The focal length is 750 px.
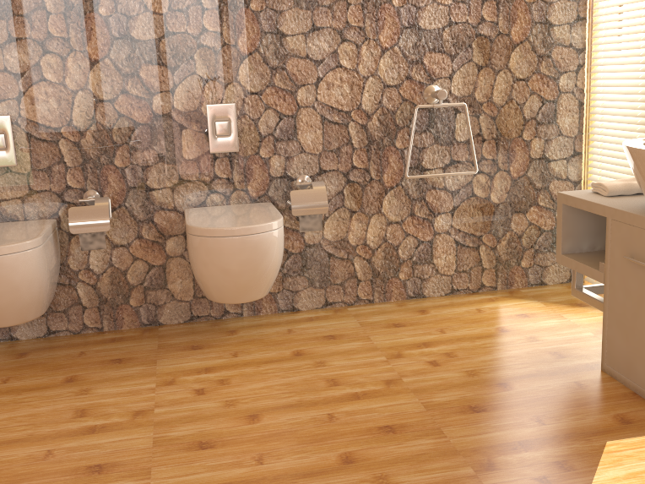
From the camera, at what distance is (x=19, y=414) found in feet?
7.98

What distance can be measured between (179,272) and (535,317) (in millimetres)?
1515

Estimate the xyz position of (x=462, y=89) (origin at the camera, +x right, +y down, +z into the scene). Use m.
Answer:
(0.61, -0.66, 3.27)

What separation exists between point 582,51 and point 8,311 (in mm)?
2622

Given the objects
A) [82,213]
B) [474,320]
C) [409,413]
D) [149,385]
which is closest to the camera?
[409,413]

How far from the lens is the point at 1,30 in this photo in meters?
2.87

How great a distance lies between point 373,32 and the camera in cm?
314

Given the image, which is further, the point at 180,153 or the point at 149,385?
the point at 180,153

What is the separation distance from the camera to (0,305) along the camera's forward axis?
2659mm

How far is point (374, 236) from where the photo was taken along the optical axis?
3330 millimetres

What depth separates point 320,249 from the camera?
10.8 ft

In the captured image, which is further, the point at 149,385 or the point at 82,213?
the point at 82,213

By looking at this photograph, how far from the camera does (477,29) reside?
3229 millimetres

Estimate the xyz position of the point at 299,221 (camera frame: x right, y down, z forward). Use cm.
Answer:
(-10, -9, 325)

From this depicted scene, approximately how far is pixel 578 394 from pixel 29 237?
6.40ft

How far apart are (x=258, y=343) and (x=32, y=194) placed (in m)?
1.09

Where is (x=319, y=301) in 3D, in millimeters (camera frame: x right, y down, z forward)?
(-13, 268, 3343)

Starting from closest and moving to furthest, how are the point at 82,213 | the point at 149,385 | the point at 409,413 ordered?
the point at 409,413
the point at 149,385
the point at 82,213

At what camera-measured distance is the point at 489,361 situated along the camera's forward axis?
2.68 m

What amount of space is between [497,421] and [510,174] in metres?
1.48

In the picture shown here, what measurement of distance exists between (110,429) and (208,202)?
1148 mm

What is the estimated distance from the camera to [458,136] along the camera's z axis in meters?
3.31
